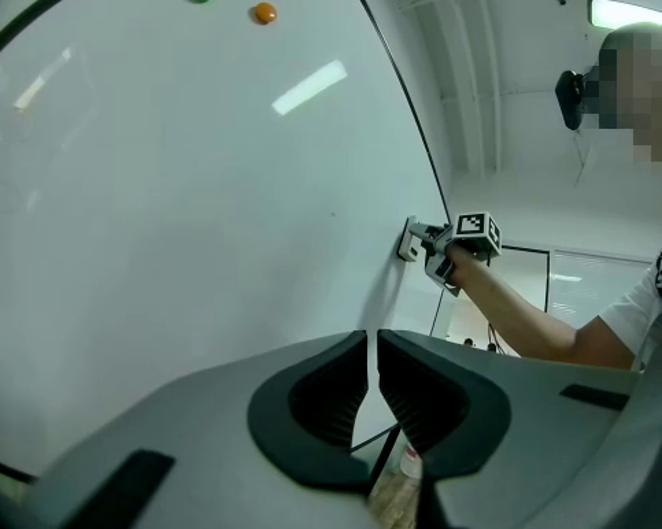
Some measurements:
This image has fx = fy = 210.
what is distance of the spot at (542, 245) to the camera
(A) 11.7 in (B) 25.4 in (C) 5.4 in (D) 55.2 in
D
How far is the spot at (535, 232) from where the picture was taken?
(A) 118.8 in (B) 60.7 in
B
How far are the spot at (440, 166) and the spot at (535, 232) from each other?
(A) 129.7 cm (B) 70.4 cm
A
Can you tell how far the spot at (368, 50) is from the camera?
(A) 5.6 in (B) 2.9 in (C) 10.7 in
C
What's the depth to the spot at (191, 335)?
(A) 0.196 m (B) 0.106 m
A
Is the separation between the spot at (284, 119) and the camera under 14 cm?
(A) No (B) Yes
A
